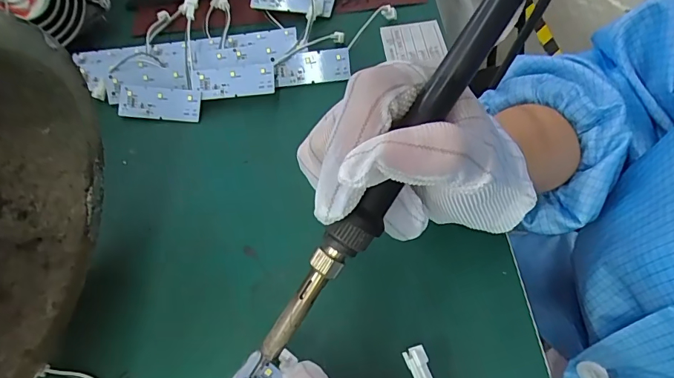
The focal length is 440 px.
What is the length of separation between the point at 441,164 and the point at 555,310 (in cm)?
26.6

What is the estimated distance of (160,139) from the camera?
1.091 feet

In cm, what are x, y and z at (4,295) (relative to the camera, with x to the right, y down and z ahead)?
(-17.7, 5.7, 23.3)

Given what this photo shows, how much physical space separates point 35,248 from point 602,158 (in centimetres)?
33.4

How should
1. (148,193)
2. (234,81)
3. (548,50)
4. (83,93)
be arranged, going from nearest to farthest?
(83,93) < (148,193) < (234,81) < (548,50)

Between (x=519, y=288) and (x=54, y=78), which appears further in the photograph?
(x=519, y=288)

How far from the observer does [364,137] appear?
16.1 cm

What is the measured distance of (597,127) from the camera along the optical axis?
26.5 cm

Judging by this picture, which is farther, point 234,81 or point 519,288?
point 234,81

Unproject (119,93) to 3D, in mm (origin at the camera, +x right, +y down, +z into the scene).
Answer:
(-172, -76, 347)

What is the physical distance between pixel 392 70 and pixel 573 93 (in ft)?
0.530

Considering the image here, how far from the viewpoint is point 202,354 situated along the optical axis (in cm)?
23.8

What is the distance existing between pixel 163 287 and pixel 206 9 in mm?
290

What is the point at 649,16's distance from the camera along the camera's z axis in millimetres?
269

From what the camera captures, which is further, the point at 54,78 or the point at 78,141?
the point at 78,141

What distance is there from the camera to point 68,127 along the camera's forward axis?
234 mm

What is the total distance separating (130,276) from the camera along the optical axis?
26.9cm

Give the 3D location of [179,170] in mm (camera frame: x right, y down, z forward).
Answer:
(-113, -13, 311)

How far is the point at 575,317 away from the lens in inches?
13.14

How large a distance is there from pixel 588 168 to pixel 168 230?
27.0cm

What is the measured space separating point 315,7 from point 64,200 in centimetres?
24.9

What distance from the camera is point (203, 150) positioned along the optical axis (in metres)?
0.318

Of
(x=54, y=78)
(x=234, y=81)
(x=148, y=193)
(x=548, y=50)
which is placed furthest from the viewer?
(x=548, y=50)
